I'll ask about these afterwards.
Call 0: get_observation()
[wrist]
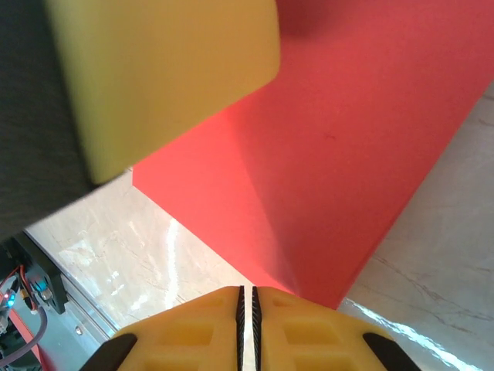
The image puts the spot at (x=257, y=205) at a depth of 9 cm.
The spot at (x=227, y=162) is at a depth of 9 cm.
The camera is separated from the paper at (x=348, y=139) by 7 cm.
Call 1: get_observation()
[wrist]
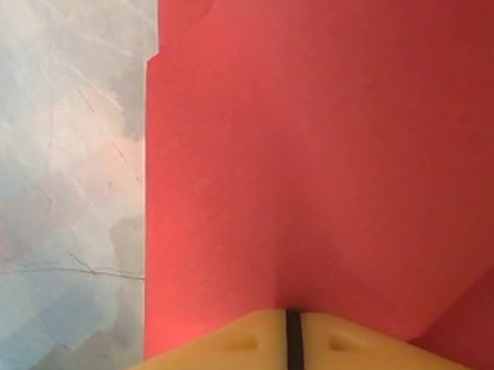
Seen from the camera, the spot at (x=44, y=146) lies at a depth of 11 cm.
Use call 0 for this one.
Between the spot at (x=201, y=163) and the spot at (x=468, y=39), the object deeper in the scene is the spot at (x=201, y=163).
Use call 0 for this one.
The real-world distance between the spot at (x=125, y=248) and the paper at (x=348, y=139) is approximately 14 cm.
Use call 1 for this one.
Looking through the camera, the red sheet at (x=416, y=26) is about 6 cm away.
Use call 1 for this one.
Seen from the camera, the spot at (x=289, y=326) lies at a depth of 8 cm.
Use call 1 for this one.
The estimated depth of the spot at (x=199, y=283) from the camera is 10 cm.
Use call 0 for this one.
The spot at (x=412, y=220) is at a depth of 7 cm.
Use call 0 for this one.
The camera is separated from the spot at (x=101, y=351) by 6 cm.
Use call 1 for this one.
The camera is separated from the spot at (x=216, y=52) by 7 cm.
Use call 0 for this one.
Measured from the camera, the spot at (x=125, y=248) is 17 cm away.
